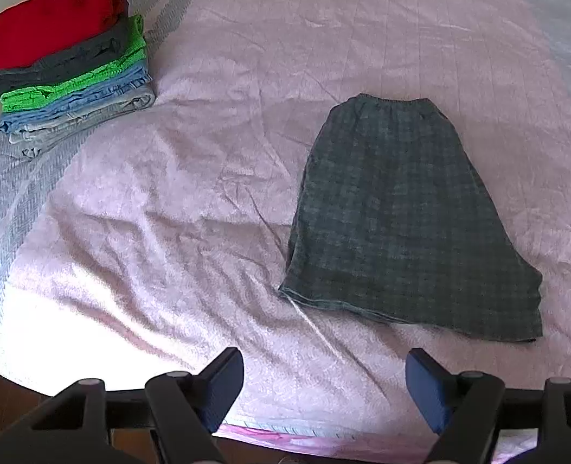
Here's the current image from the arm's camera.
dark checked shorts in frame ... True
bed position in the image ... 235,53
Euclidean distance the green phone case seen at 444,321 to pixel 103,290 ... Can't see any green phone case
